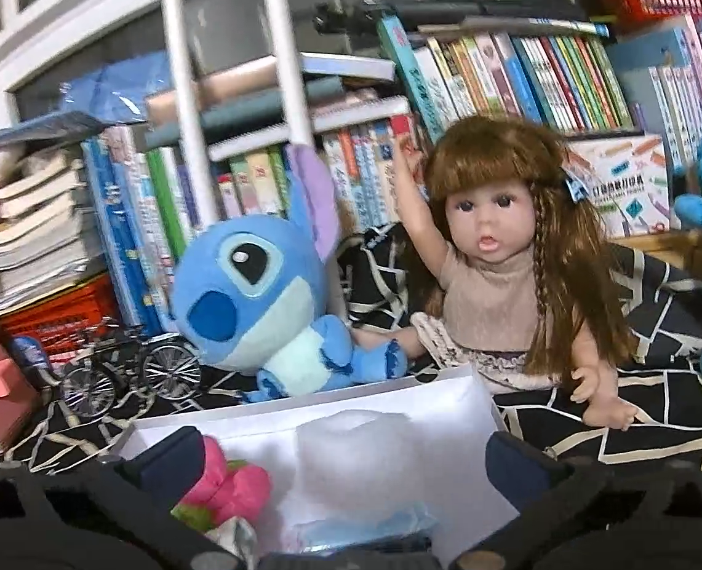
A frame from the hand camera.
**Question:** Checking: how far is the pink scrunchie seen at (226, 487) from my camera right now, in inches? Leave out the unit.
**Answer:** 9.6

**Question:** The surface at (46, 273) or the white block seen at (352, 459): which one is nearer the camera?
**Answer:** white block seen at (352, 459)

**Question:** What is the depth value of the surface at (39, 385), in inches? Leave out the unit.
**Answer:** 19.5

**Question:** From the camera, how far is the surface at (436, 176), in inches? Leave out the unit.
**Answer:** 12.6

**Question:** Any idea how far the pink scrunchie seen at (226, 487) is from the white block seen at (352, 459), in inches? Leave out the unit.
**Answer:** 3.4

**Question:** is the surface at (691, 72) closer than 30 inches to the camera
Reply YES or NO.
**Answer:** YES.

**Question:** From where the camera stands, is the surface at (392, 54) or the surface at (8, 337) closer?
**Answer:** surface at (392, 54)

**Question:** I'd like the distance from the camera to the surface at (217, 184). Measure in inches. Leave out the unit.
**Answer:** 17.9

